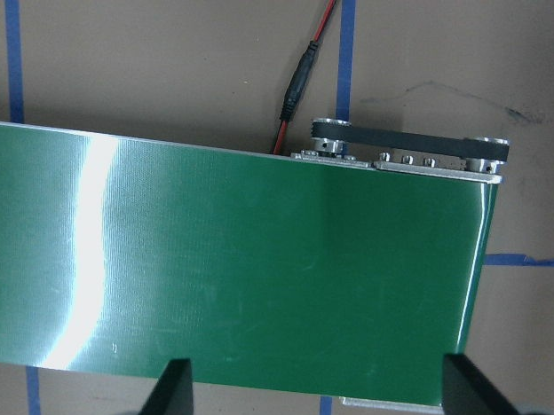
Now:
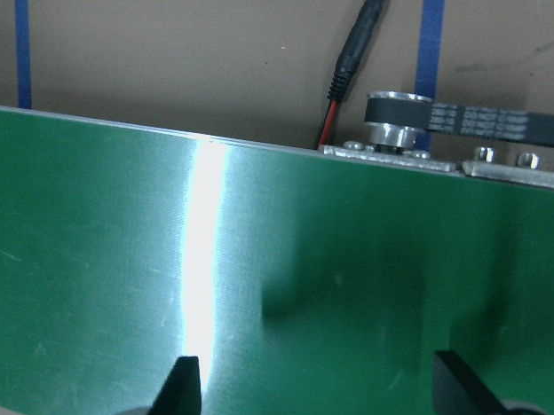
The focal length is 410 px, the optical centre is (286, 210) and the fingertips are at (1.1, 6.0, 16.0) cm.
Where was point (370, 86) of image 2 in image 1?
[307, 111]
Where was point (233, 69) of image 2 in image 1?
[207, 96]
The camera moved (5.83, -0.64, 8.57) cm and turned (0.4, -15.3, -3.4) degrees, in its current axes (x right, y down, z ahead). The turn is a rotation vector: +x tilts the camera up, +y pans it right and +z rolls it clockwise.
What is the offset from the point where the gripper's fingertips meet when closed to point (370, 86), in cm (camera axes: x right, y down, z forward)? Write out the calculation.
In image 1: (307, 111)
Lens distortion: small
Without the rotation = (307, 111) rotated by (-0.4, 15.3, 3.4) degrees = (427, 114)
Shift in x = 427 − 370 = 57 px
Pixels from centre = 427 − 286 = 141 px
Depth = (focal length × move right − pixels from centre × move ahead) ÷ shift = (410 × 5.83 − 141 × 8.57) ÷ 57 = (2390.3 − 1208.37) ÷ 57 = 1181.93 ÷ 57 = 20.7 cm
Right of the camera = (x − centre x) × depth ÷ focal length = (370 − 286) × 20.7 ÷ 410 = 4.2 cm
Down from the camera = (y − centre y) × depth ÷ focal length = (86 − 210) × 20.7 ÷ 410 = -6.3 cm
Offset = (right, down, depth) − fingertips = (4.2, -6.3, 20.7) − (1.1, 6.0, 16.0) = (3.1, -12.3, 4.7) cm
Is that point where the fingertips would close? no
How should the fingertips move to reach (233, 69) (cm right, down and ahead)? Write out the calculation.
In image 1: (207, 96)
Lens distortion: small
Without the rotation = (207, 96) rotated by (-0.4, 15.3, 3.4) degrees = (324, 99)
Shift in x = 324 − 233 = 91 px
Pixels from centre = 324 − 286 = 38 px
Depth = (focal length × move right − pixels from centre × move ahead) ÷ shift = (410 × 5.83 − 38 × 8.57) ÷ 91 = (2390.3 − 325.66) ÷ 91 = 2064.64 ÷ 91 = 22.7 cm
Right of the camera = (x − centre x) × depth ÷ focal length = (233 − 286) × 22.7 ÷ 410 = -2.9 cm
Down from the camera = (y − centre y) × depth ÷ focal length = (69 − 210) × 22.7 ÷ 410 = -7.8 cm
Offset = (right, down, depth) − fingertips = (-2.9, -7.8, 22.7) − (1.1, 6.0, 16.0) = (-4.0, -13.8, 6.7) cm
Is that point where the fingertips would close? no
